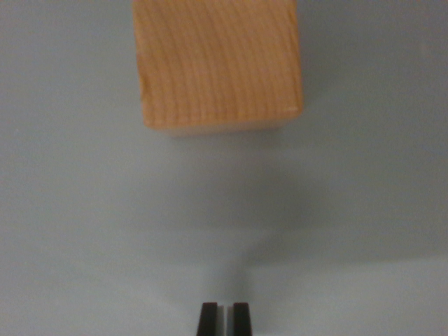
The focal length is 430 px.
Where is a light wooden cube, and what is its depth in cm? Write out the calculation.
Position in the image: (218, 61)
Edges: (138, 68), (299, 57)
Size in the image = √((299 − 138)² + (68 − 57)²) = 161 px
Actual size ≈ 4.4 cm
Distance = focal length × actual size ÷ size in the image = 430 × 4.4 ÷ 161 = 11.8 cm
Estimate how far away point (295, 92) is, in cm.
11.8
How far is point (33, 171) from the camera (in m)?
0.161
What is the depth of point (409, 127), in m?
0.162
